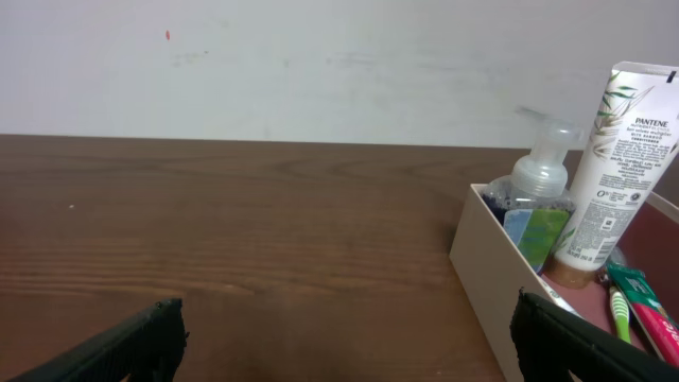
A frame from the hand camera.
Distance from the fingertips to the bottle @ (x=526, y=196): 251 millimetres.
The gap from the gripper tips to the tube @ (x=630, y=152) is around 303 millimetres.
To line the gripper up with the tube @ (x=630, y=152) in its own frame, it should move 233 millimetres to the right and 20 millimetres down.
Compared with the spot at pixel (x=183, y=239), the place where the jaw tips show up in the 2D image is lower.
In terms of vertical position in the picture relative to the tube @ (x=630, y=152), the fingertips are further down.
